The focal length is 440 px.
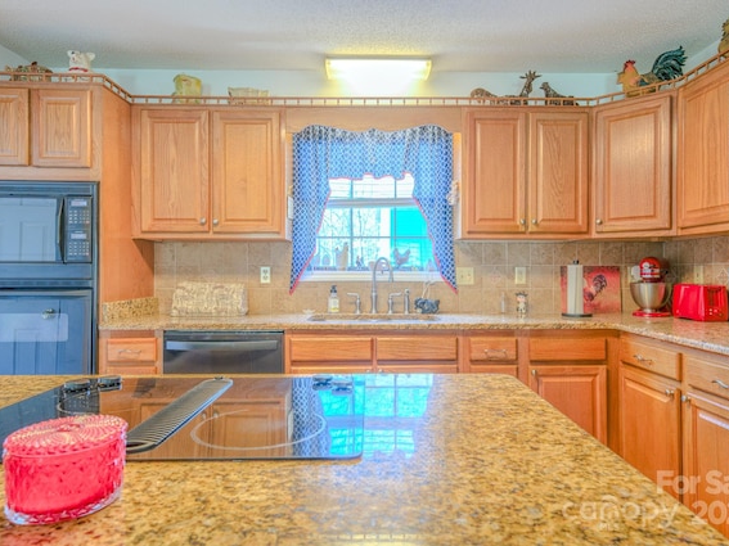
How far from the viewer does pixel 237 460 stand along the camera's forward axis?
26.0 inches

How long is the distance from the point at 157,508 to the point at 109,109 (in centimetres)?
265

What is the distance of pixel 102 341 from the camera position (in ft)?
8.11

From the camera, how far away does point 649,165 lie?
8.15ft

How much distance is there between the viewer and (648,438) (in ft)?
6.95

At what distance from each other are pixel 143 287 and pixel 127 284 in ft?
0.62

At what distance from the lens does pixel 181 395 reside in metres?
0.99

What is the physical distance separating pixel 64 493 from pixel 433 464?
0.46m

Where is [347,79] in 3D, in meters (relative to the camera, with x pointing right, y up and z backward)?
(-0.11, 1.32, -3.00)

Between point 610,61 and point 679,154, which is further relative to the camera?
point 610,61

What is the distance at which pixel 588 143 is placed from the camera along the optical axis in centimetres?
269

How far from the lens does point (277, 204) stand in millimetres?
2770

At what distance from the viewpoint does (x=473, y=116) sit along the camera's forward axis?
2726 mm

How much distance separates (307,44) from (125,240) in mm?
1633

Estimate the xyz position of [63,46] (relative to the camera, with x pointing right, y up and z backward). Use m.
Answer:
(-1.89, 1.42, -2.84)

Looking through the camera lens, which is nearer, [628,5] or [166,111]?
[628,5]

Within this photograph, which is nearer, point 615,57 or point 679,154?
point 679,154

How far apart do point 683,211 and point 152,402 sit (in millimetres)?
2660

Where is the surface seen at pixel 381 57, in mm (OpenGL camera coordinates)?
(109, 1374, -2809)

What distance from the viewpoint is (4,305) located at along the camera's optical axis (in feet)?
7.92

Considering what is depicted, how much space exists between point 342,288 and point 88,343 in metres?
1.51
